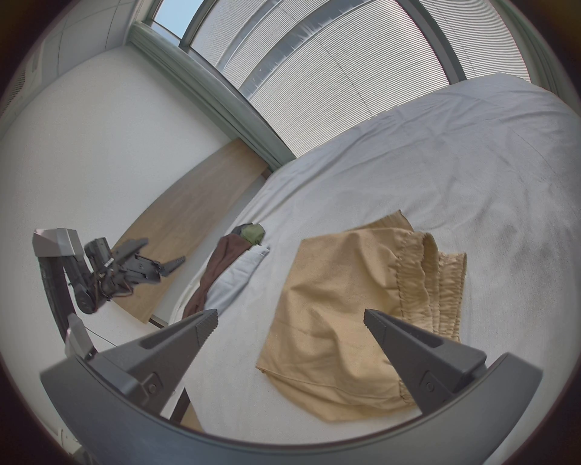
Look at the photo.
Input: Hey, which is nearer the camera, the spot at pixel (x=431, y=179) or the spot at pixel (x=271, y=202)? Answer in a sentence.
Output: The spot at pixel (x=431, y=179) is closer.
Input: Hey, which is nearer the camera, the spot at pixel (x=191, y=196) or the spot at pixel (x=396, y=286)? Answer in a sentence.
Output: The spot at pixel (x=396, y=286) is closer.
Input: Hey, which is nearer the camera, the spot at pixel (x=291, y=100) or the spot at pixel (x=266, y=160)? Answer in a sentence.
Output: The spot at pixel (x=291, y=100) is closer.
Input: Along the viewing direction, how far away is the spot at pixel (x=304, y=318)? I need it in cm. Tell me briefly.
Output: About 18.0 cm.
